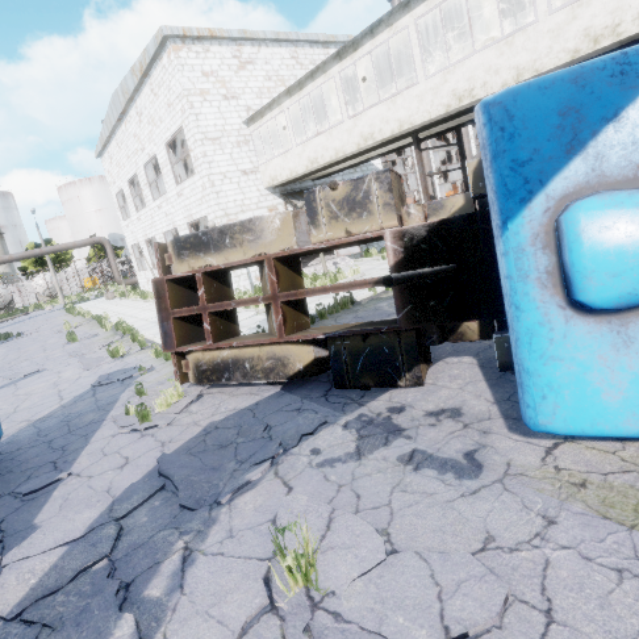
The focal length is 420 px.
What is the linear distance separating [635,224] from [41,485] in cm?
702

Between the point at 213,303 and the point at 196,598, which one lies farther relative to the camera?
the point at 213,303

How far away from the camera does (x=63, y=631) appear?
330cm

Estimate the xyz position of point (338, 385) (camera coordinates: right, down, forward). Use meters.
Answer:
(0.28, 1.00, 6.63)

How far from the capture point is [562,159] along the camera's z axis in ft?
10.1

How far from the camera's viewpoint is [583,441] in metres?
4.24

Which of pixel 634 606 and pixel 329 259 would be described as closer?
pixel 634 606

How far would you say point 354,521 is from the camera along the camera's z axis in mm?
3794

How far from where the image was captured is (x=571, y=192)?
121 inches

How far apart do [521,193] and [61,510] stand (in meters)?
5.97

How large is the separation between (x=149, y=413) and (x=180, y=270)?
8.45 feet

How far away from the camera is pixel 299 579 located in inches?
130

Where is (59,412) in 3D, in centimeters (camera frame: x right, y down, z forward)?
(-545, 190, 874)

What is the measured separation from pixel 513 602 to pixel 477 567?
262mm

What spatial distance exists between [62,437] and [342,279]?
11278 mm

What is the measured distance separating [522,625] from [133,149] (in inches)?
1079

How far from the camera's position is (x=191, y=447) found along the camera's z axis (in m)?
5.91

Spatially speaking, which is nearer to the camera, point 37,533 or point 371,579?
point 371,579

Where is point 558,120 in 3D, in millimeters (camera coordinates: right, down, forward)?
(1733, -1464, 3044)

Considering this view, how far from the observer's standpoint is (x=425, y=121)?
37.8 feet

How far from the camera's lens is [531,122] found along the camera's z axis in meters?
3.13

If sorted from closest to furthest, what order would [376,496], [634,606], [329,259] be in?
[634,606]
[376,496]
[329,259]

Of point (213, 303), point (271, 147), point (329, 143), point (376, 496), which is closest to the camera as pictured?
point (376, 496)
